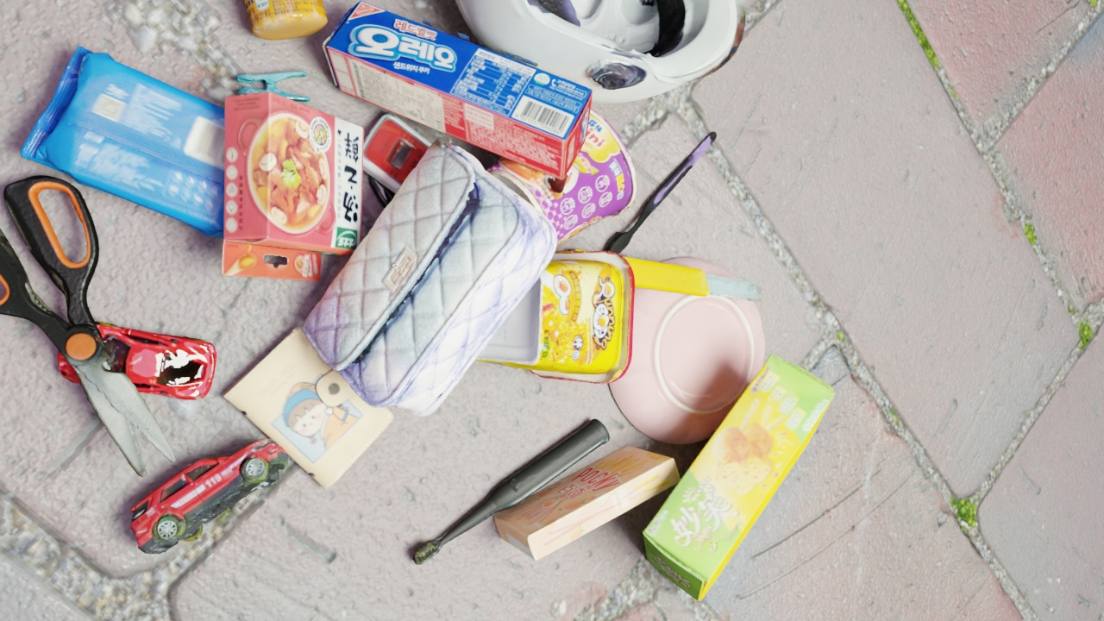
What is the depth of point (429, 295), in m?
0.570
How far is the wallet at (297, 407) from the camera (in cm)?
65.0
